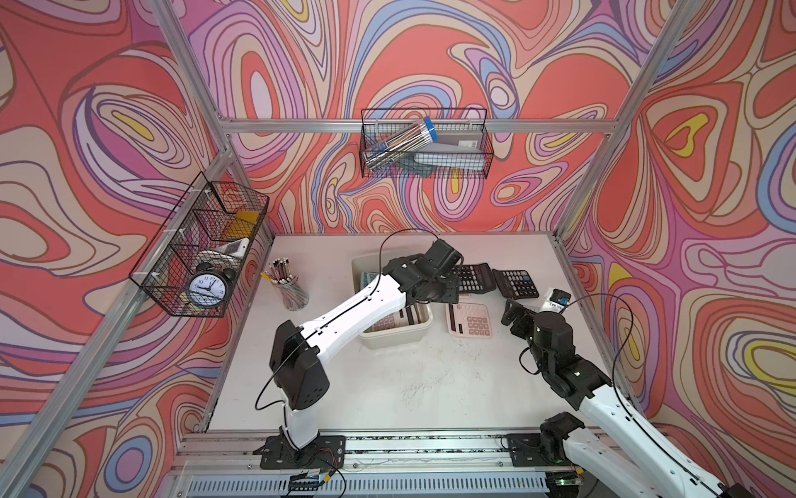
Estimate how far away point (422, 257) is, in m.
0.608
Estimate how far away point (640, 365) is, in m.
0.856
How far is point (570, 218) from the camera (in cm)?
119.3
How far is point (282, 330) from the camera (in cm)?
47.0
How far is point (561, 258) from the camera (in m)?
1.177
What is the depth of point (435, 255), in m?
0.598
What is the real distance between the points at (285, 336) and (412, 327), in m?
0.420
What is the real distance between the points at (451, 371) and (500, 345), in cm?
17.8
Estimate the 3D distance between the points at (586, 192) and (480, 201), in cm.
36.9
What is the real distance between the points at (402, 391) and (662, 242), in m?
0.783
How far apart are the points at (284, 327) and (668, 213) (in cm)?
92.3
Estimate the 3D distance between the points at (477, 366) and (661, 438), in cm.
46.1
